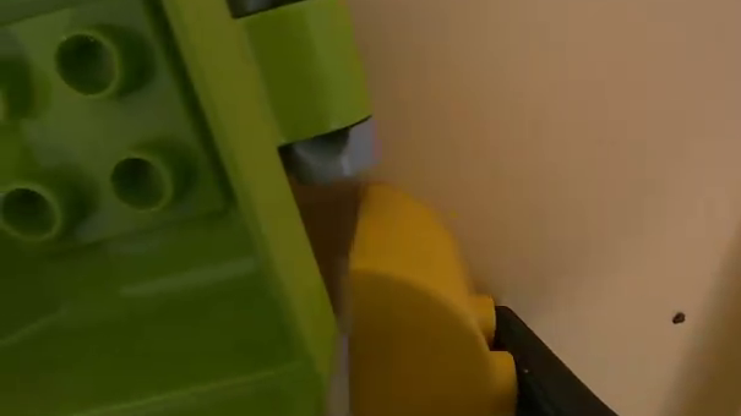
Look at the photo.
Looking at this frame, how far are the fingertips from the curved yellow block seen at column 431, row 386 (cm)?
2.6cm.

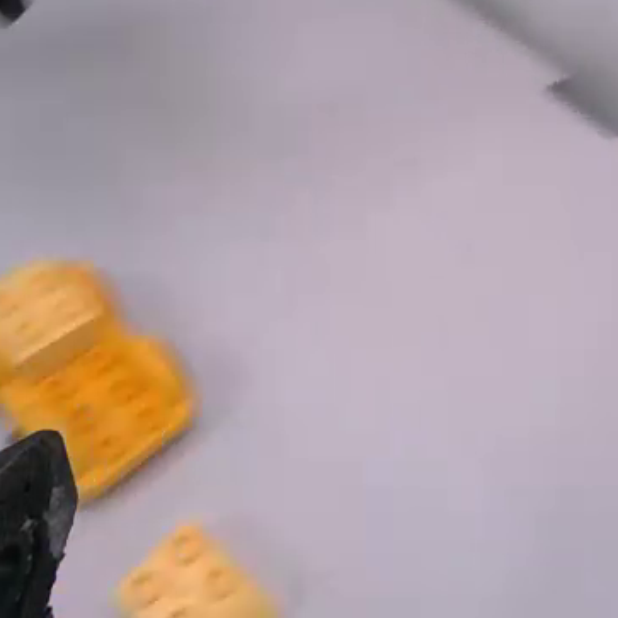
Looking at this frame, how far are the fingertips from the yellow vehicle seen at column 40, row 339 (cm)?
19.3cm.

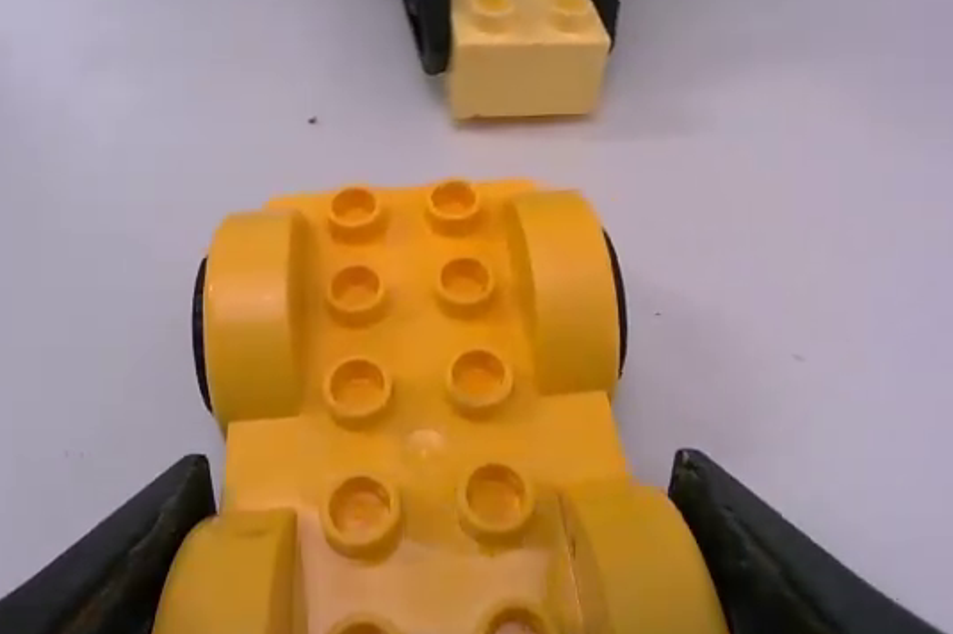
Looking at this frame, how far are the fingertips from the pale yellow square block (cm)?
9.4cm.

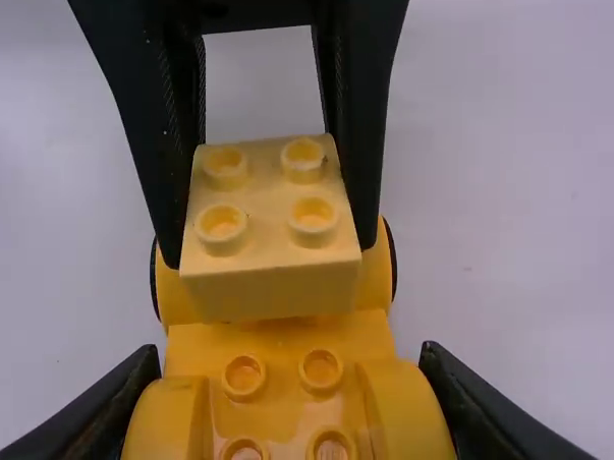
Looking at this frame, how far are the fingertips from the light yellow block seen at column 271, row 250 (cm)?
3.5cm.

